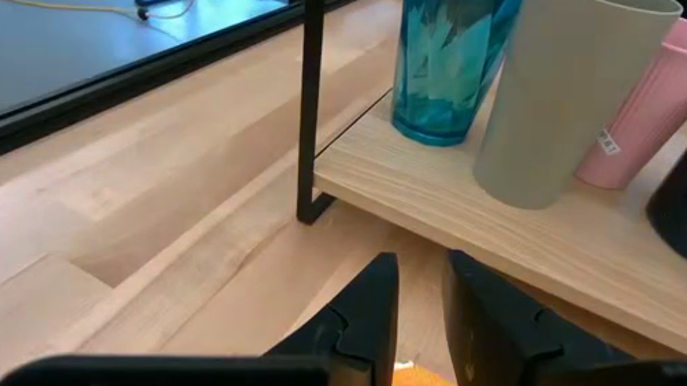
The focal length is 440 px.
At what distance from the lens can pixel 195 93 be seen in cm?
40.3

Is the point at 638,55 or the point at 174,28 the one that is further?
the point at 174,28

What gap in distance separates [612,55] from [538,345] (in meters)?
0.20

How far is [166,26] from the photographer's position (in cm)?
238.0

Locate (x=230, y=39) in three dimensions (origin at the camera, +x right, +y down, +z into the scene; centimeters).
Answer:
(-11.7, -16.0, 47.3)

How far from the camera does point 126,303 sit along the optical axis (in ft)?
0.78

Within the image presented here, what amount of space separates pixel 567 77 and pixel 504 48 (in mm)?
61

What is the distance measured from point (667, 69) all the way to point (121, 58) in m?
2.25

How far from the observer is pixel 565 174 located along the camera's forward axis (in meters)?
0.26

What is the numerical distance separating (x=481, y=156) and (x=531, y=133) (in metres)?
0.04

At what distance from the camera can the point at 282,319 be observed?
24.0 centimetres

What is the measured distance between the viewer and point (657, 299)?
22.6 cm

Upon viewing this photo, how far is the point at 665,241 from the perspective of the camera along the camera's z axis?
265 millimetres

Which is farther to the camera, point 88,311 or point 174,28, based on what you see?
point 174,28

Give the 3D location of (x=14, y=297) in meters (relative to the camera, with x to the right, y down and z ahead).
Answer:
(-0.165, 0.053, 0.234)

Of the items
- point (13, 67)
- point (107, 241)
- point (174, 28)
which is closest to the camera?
point (107, 241)

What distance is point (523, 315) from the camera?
0.07 metres

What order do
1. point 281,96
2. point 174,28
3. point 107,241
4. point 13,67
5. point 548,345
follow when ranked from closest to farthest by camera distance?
point 548,345 → point 107,241 → point 281,96 → point 13,67 → point 174,28

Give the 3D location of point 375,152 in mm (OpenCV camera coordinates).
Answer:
(22, -27, 299)

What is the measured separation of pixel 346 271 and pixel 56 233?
169mm

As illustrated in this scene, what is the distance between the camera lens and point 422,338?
236 mm

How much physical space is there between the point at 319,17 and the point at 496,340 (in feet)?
0.62

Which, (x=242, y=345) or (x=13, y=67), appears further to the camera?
(x=13, y=67)
